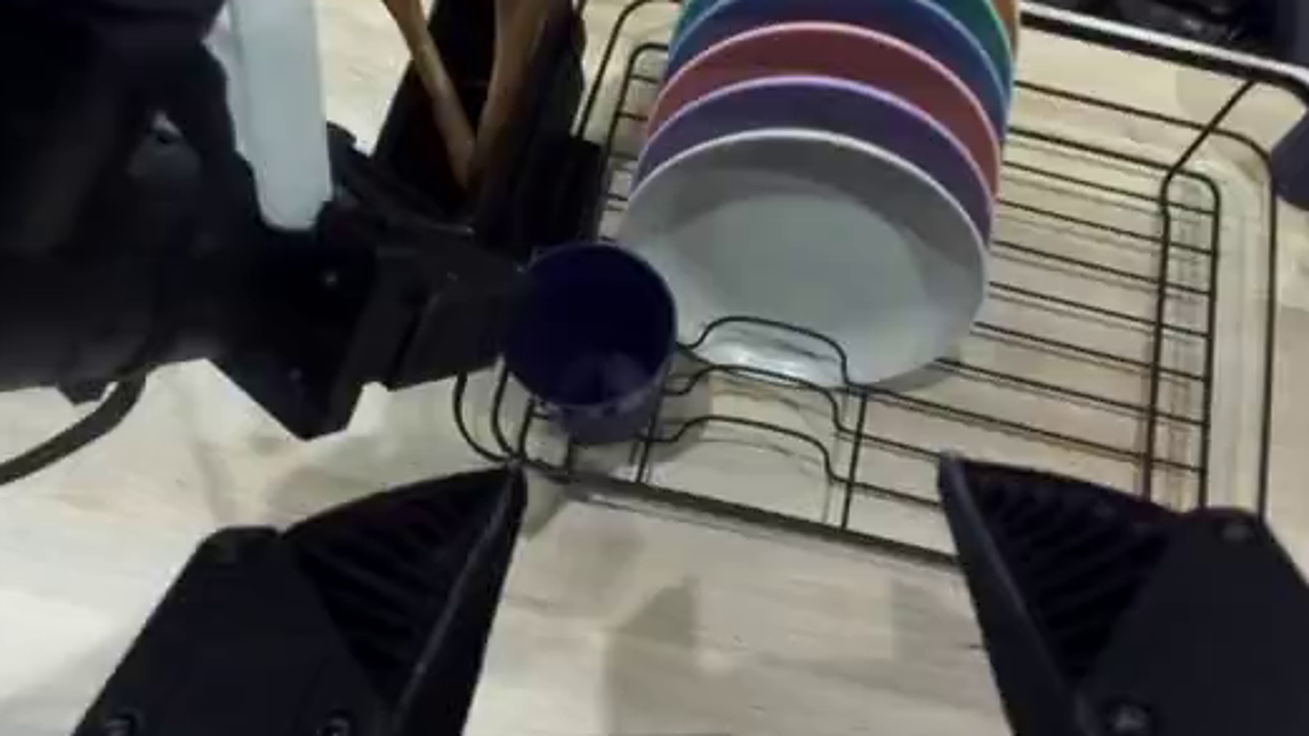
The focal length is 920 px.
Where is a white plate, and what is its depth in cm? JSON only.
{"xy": [795, 227], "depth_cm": 43.6}
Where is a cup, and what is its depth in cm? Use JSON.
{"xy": [589, 352], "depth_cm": 43.6}
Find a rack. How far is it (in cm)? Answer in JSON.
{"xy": [1079, 390], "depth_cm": 53.1}
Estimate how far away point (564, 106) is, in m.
0.480
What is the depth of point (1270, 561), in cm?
13.2
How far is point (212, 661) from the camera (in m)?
0.121
